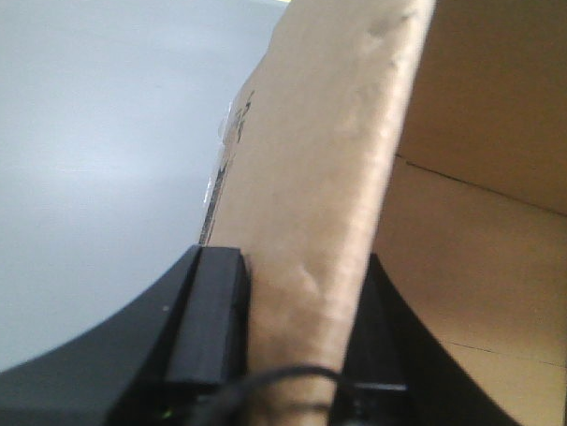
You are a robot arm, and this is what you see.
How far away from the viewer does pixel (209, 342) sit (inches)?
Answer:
3.1 in
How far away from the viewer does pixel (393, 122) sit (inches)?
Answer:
3.2 in
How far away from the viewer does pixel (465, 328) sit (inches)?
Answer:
13.9 in
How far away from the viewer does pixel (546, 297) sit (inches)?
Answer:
14.8 in
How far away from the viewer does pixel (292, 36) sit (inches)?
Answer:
6.2 in
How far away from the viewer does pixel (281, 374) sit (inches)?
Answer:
2.9 in
